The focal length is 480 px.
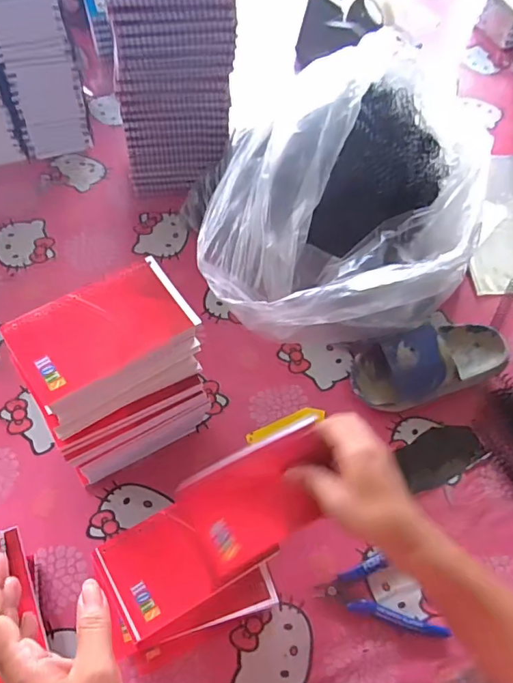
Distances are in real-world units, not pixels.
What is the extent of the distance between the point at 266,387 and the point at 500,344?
0.27 metres

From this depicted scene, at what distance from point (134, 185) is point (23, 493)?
1.410 feet

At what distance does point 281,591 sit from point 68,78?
27.04 inches

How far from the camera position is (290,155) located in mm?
524

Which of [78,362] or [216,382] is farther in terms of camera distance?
[216,382]

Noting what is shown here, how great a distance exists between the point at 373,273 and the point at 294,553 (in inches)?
11.22

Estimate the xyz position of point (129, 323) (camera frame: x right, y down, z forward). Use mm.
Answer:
(-104, -12, 390)

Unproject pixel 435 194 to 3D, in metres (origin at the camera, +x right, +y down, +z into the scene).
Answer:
(0.189, -0.151, 0.558)

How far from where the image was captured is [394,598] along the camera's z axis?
43.6cm

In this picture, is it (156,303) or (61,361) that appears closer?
(61,361)

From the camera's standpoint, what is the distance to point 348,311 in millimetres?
486

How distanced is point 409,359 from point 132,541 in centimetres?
34.1

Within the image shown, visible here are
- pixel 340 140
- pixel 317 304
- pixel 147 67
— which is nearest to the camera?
pixel 317 304

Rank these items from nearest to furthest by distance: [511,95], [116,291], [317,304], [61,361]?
[61,361] → [116,291] → [317,304] → [511,95]

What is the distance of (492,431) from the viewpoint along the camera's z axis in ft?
1.77

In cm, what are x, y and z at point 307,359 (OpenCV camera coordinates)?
(5.9, 2.6, 58.1)

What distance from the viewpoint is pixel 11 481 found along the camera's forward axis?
0.47 meters

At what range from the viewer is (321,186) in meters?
0.53

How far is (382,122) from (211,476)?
1.406 ft

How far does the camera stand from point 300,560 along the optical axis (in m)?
0.44

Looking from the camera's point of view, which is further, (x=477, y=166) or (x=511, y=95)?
(x=511, y=95)

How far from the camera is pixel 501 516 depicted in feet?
1.60

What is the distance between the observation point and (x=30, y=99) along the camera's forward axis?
676mm
